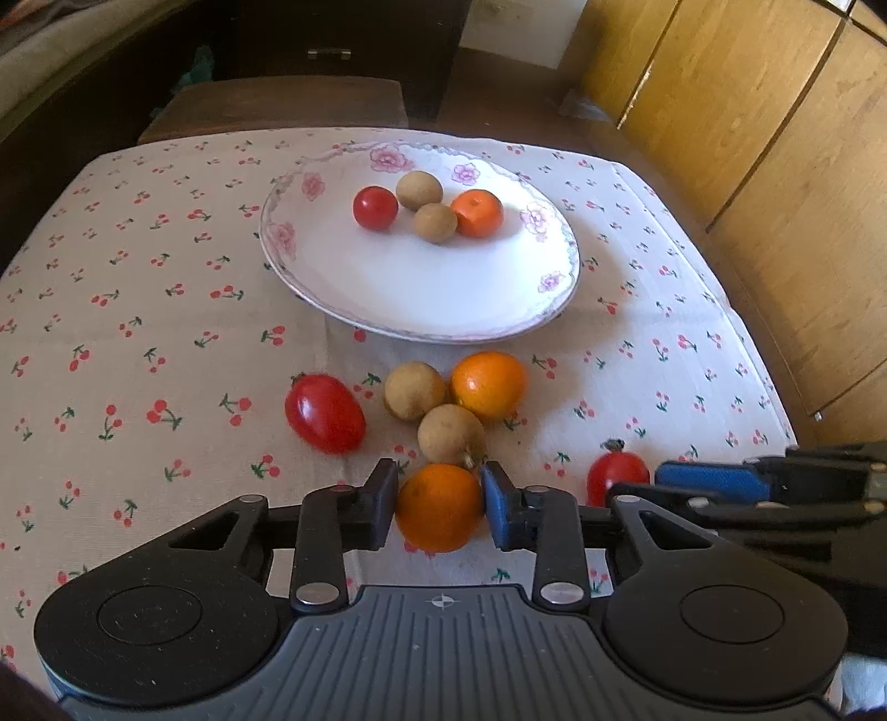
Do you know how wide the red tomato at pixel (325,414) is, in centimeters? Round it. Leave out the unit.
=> 4
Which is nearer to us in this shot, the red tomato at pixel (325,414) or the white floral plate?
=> red tomato
